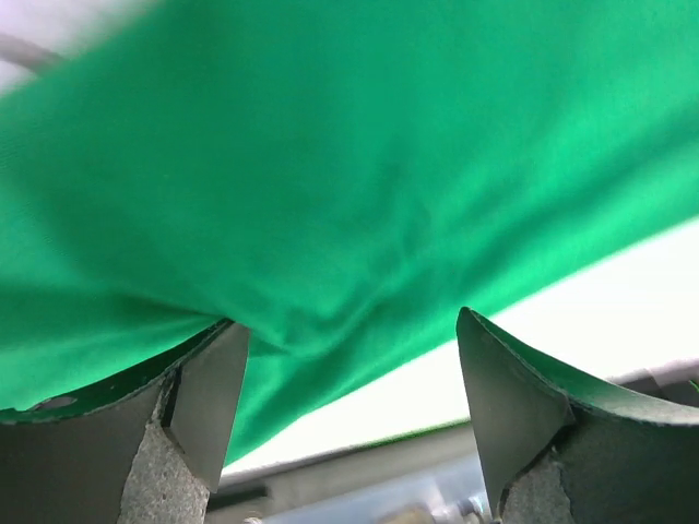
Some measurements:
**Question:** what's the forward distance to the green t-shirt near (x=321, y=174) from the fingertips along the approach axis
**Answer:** Roughly 1.3 cm

